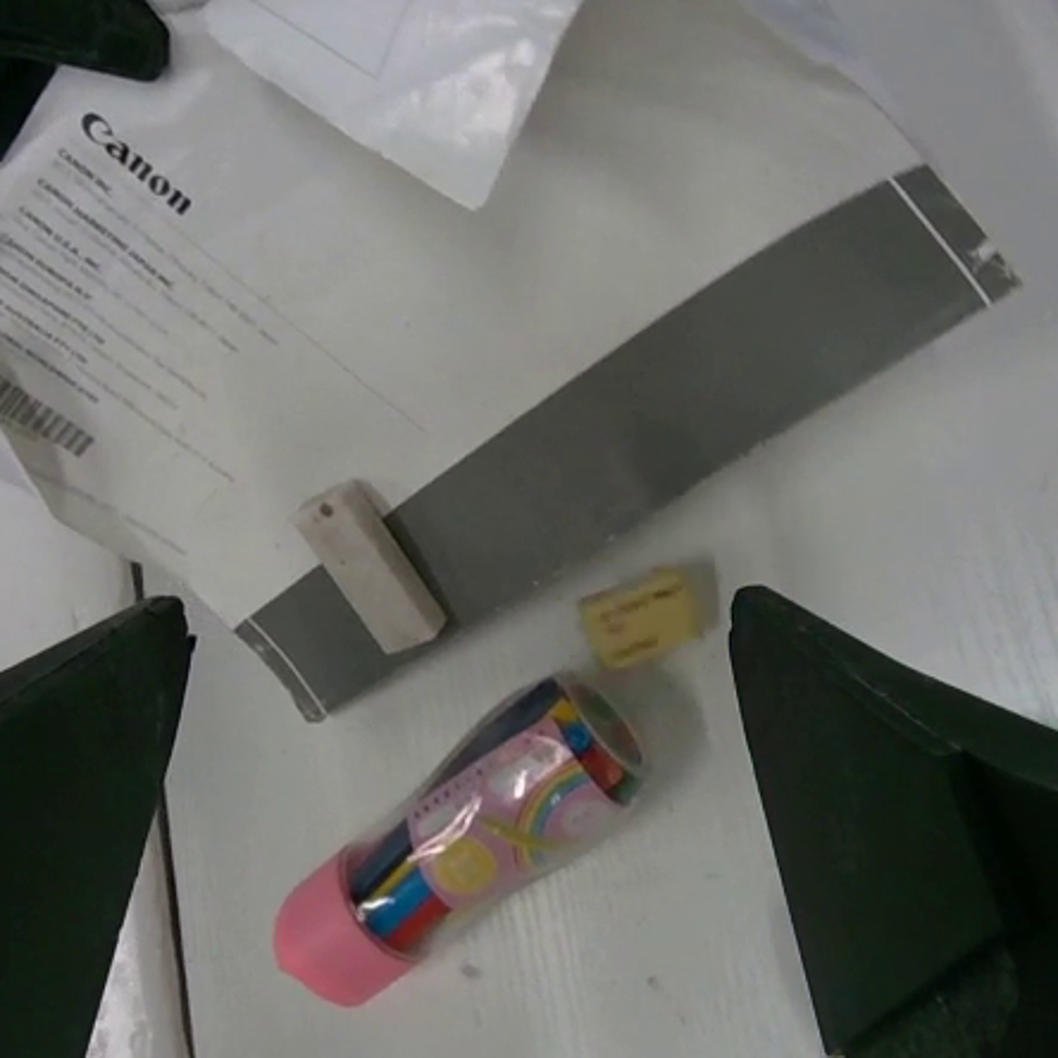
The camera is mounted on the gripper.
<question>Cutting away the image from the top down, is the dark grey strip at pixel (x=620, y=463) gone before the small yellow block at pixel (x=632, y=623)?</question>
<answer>yes</answer>
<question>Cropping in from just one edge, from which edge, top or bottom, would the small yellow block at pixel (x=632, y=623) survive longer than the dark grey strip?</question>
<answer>top</answer>
